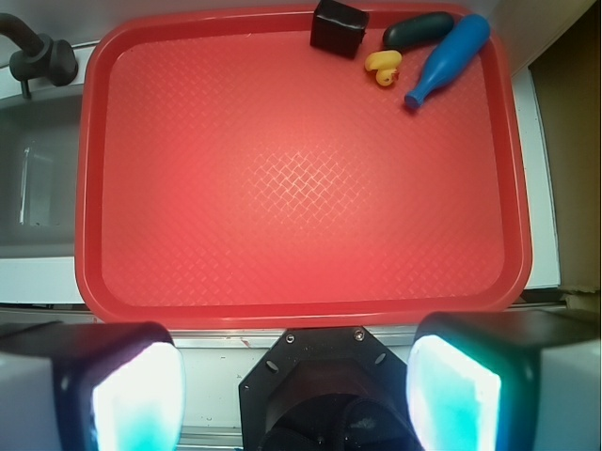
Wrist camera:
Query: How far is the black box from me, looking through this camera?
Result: 10.7 in
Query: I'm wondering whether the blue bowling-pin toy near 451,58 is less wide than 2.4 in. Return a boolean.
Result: true
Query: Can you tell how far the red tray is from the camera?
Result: 11.8 in
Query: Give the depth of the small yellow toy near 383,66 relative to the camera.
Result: 11.2 in
